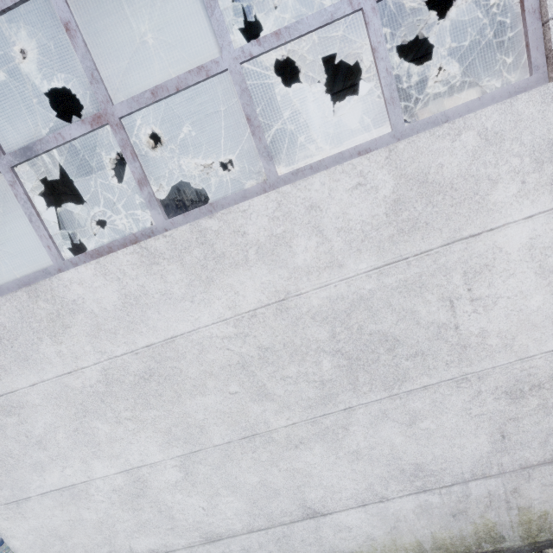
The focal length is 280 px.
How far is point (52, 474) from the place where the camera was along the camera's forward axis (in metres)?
3.23

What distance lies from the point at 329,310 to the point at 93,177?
780 cm

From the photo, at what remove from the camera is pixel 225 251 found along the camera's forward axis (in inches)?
98.6

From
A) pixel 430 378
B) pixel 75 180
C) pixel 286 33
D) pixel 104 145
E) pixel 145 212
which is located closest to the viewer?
pixel 286 33

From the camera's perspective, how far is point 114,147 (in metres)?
8.93

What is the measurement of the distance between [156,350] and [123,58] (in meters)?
5.71

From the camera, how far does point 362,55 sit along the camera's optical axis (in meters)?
9.98

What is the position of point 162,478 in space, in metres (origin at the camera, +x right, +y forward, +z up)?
(-1.32, 3.19, -2.33)

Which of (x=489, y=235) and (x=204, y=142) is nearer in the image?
(x=489, y=235)

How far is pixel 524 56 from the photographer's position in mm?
2156

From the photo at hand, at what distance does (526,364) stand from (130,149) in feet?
13.7

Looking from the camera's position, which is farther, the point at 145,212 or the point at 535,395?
the point at 145,212

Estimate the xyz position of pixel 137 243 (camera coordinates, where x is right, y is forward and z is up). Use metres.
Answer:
(-1.26, 2.51, 0.30)

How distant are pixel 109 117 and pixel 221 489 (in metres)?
3.97

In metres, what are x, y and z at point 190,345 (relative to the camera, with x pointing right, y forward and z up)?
(-0.86, 2.75, -0.68)

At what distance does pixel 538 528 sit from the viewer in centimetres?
318

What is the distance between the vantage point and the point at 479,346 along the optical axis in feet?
8.68

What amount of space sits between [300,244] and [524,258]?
1.98m

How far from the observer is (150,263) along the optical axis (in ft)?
8.39

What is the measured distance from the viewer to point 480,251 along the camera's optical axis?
243 centimetres

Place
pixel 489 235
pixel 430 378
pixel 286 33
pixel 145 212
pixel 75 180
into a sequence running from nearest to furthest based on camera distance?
pixel 286 33
pixel 489 235
pixel 430 378
pixel 75 180
pixel 145 212

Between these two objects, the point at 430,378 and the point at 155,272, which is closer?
the point at 155,272

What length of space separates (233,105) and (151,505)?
1134 centimetres
